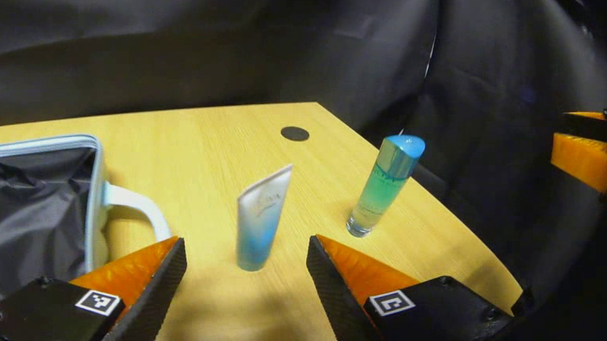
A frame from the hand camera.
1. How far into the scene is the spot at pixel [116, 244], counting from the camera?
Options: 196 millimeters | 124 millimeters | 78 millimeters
196 millimeters
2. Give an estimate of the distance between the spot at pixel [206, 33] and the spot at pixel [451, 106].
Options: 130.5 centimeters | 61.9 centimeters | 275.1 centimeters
61.9 centimeters
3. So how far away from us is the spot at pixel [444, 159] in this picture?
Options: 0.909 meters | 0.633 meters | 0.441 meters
0.633 meters
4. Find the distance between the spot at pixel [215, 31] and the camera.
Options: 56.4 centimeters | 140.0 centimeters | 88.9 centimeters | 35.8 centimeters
35.8 centimeters
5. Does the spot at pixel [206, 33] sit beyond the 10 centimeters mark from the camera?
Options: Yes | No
Yes
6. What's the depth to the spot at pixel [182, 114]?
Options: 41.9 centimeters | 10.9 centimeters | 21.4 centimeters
41.9 centimeters
